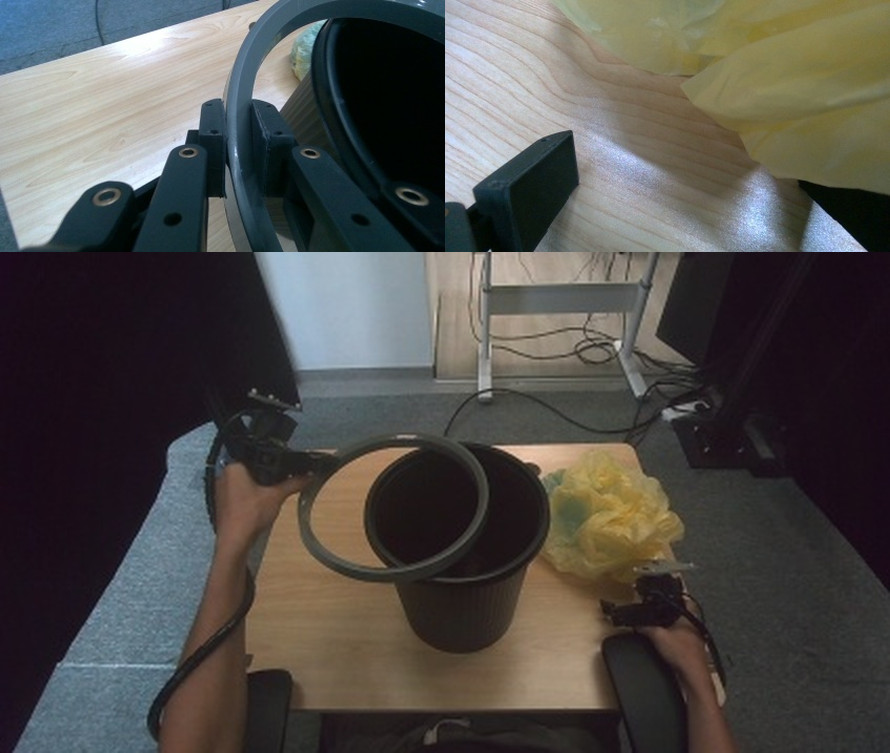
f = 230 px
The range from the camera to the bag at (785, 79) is 0.06 meters.
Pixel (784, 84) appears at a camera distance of 0.06 meters.
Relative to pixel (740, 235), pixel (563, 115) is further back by 0.02 meters.
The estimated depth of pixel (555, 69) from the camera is 0.13 meters.
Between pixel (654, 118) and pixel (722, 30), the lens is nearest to pixel (722, 30).
